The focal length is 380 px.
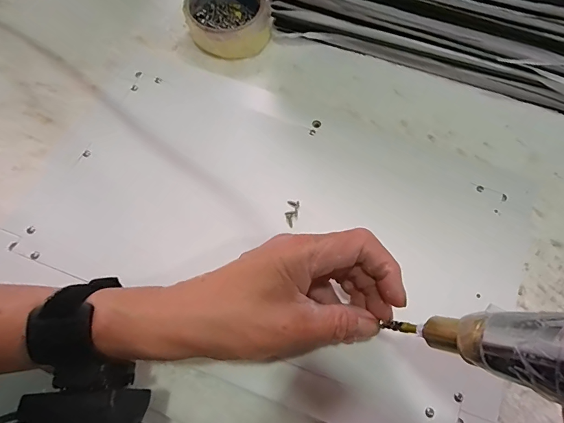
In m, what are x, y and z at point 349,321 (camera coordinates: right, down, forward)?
(0.045, 0.071, 0.239)

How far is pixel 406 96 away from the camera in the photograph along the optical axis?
0.393 meters

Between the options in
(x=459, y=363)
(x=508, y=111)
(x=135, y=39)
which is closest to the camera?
(x=459, y=363)

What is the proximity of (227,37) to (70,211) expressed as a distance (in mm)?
225

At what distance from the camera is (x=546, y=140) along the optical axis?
14.16 inches

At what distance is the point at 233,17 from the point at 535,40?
1.034 ft

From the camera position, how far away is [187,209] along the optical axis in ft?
1.249

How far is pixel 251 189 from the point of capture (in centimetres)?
38.4

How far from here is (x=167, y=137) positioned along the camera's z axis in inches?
14.98

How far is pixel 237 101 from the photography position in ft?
1.298

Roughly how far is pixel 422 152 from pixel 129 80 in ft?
0.986

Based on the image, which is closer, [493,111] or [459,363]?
[459,363]

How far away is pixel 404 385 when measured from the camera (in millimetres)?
268

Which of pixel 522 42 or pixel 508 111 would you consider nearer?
pixel 522 42

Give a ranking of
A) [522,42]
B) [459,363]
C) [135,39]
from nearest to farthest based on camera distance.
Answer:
[459,363] < [522,42] < [135,39]

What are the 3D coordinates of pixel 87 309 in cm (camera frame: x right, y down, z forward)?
(-11.1, 5.7, 23.3)

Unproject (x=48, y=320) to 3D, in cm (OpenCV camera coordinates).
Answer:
(-13.0, 6.2, 23.0)

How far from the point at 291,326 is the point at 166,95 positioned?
27.8 cm

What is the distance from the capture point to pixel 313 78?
1.338 ft

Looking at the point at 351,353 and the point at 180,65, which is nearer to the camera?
the point at 351,353

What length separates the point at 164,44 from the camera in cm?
43.8

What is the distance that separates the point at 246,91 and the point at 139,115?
0.106 meters

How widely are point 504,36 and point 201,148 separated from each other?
0.306 m
